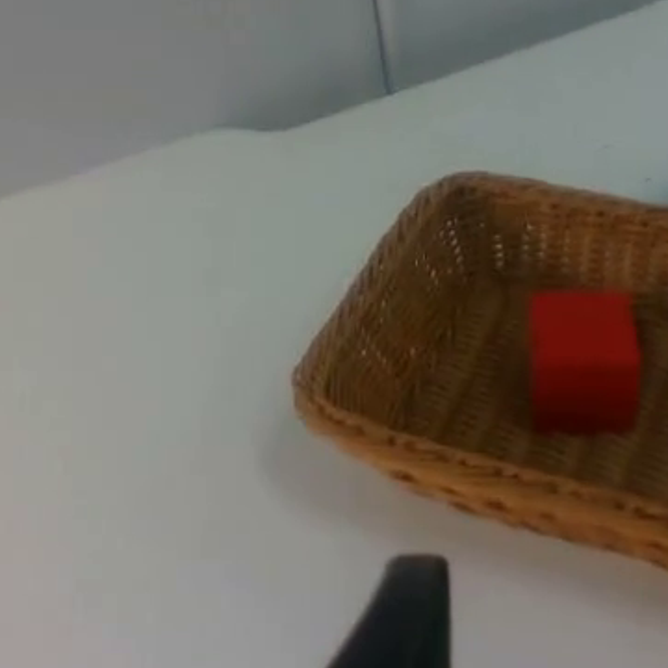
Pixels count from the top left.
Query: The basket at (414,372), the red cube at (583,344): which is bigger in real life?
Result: the basket
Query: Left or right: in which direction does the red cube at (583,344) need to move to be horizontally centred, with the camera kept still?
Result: left
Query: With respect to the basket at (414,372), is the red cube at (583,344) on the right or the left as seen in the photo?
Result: right
